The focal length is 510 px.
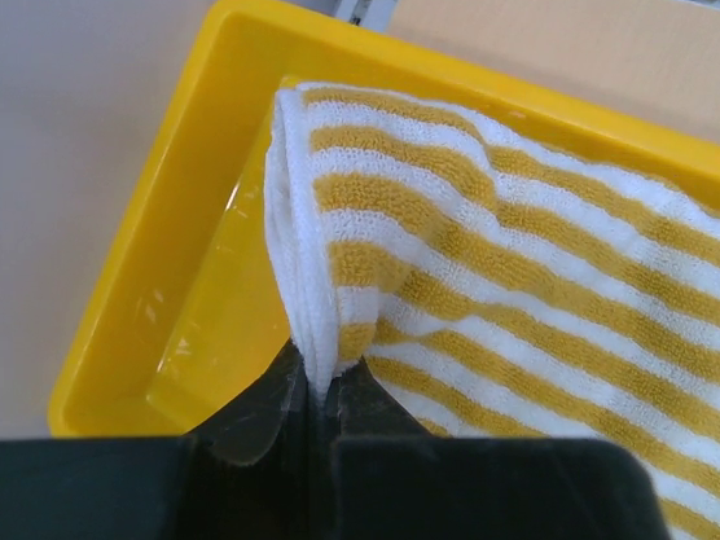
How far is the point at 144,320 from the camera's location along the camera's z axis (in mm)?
284

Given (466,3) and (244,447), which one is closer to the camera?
(244,447)

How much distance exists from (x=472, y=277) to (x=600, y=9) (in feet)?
0.568

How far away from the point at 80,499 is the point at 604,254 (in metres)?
0.212

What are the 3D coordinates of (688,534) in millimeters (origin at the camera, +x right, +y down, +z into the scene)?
(125, 101, 191)

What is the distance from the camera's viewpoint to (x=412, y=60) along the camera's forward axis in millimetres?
230

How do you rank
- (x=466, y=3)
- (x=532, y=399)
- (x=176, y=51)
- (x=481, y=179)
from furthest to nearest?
(x=466, y=3) > (x=176, y=51) > (x=532, y=399) > (x=481, y=179)

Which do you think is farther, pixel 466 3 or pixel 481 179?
pixel 466 3

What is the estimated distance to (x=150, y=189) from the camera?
257 millimetres

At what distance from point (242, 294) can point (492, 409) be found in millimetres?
162

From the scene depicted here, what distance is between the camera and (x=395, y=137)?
0.152 m

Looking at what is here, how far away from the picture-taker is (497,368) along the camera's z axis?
20.5 centimetres

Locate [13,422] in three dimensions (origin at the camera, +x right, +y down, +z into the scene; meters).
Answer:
(-0.180, 0.079, 0.252)

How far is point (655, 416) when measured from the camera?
199 millimetres

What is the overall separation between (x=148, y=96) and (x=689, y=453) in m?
0.284

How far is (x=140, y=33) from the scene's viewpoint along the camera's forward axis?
23.1 cm

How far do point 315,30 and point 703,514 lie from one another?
261 mm

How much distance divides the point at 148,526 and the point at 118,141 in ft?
0.816

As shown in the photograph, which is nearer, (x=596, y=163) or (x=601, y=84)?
(x=596, y=163)

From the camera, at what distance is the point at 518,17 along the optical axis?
27.3 centimetres

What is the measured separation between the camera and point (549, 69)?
26.4 cm

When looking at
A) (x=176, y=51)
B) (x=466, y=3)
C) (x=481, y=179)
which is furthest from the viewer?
(x=466, y=3)

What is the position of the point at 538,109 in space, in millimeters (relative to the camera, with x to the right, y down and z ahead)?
(73, -66, 212)
